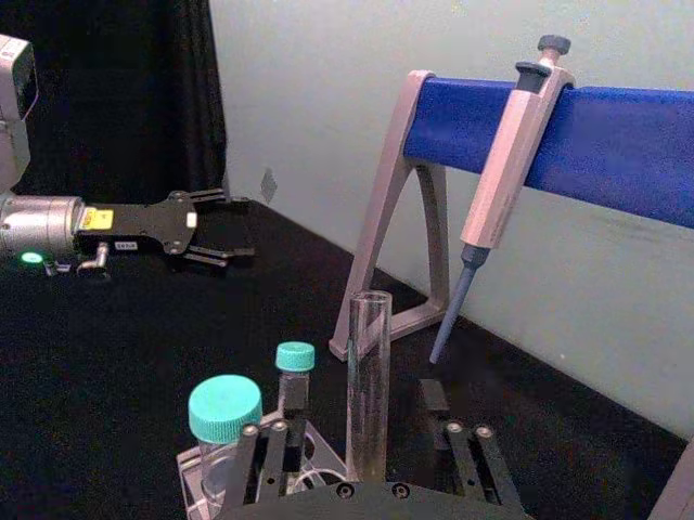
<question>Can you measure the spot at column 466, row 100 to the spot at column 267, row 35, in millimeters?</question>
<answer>roughly 546mm</answer>
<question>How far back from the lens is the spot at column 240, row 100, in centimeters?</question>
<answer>roughly 88.6cm</answer>
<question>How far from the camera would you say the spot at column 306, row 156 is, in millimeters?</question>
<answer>roughly 739mm</answer>
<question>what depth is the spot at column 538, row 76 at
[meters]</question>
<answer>roughly 0.255m</answer>
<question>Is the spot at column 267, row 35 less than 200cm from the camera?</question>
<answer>yes</answer>
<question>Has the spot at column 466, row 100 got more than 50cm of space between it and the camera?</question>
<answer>no</answer>
